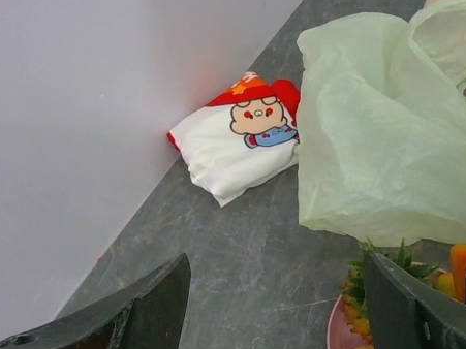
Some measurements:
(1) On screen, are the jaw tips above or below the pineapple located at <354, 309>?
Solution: Above.
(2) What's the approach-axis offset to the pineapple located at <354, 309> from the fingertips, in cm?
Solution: 12.4 cm.
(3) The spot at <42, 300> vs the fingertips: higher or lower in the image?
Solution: Lower.
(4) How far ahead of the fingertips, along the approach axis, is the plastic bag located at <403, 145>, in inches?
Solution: 10.6 in.
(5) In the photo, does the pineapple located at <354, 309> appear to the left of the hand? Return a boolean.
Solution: False
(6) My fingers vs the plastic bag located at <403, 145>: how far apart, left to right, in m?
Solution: Right 0.142 m.
